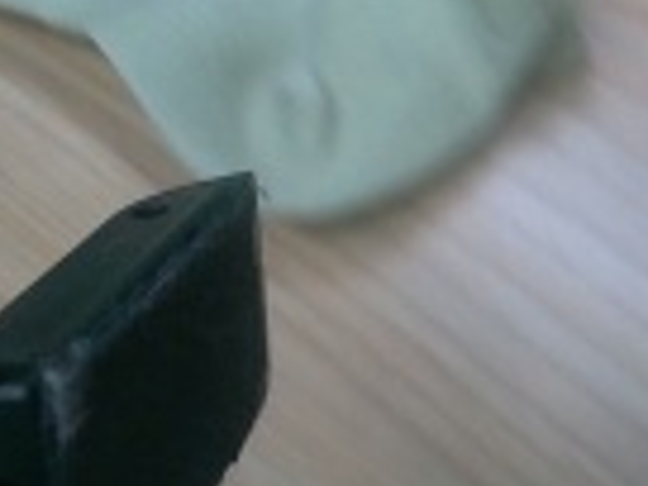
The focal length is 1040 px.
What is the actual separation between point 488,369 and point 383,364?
0.051 feet

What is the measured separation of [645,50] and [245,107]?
0.219 feet

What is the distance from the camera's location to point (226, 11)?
0.589ft

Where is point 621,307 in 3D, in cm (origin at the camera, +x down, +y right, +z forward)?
(1.0, 4.3, 14.7)

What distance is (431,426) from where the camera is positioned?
147 mm

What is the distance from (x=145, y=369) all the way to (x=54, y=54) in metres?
0.135

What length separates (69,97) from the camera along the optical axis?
196mm

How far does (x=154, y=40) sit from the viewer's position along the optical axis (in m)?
0.176

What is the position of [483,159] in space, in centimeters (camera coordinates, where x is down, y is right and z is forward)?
(-1.3, 2.6, 16.5)

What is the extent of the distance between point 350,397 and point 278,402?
0.010 meters

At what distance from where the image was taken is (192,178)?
0.590 feet

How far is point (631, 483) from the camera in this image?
0.443 feet

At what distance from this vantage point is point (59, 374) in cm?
7.0

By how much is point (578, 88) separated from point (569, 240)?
0.029 m

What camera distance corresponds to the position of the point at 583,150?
161 millimetres

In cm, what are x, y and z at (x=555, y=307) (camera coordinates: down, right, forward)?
(1.0, 3.4, 15.0)

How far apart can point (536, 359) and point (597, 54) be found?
0.184 feet

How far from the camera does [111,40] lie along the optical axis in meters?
0.177
